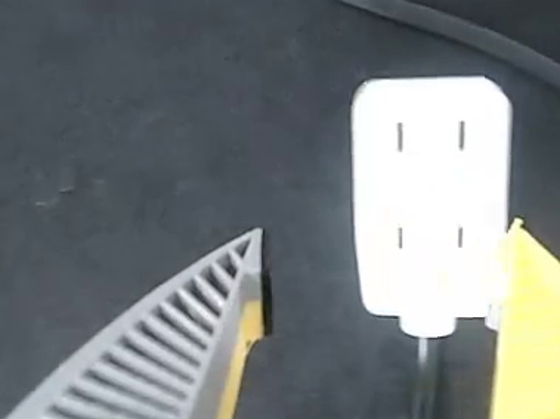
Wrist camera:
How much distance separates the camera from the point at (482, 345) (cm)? 16.2 centimeters
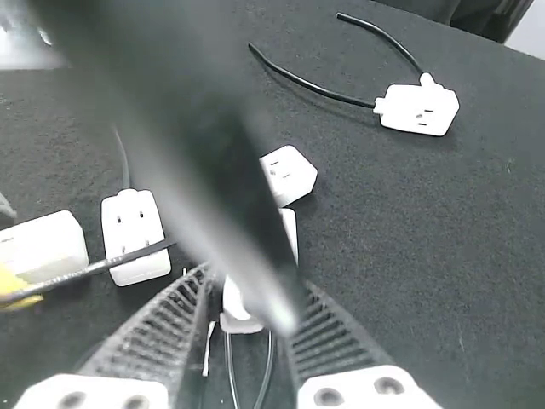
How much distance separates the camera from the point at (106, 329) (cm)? 18.9 centimeters
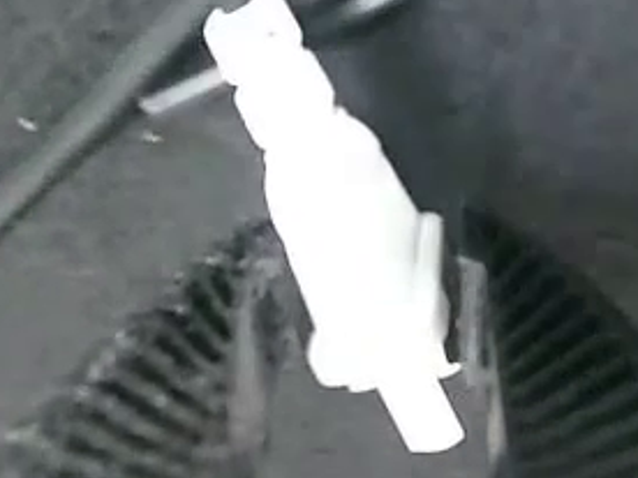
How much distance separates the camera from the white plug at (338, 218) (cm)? 11.1 centimeters
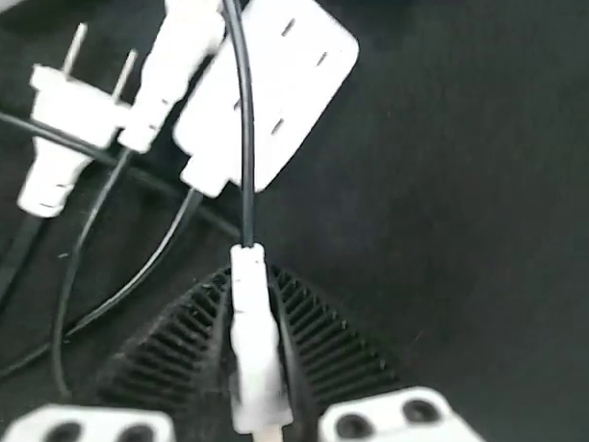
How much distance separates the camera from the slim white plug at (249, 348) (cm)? 11.2 centimeters
